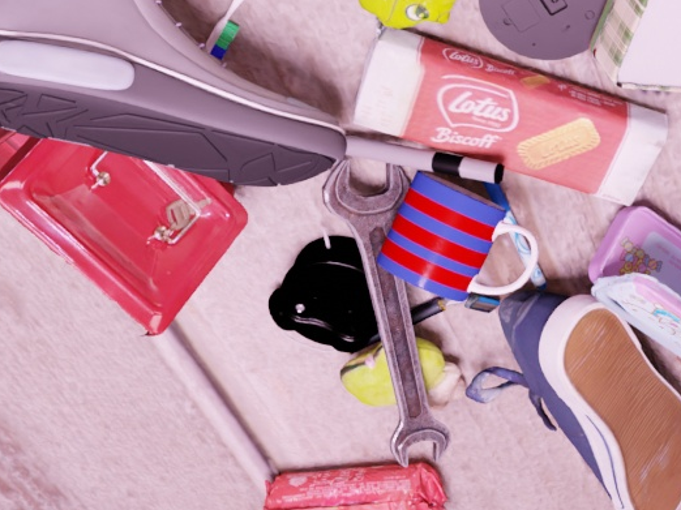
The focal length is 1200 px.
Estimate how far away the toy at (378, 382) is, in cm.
102.6
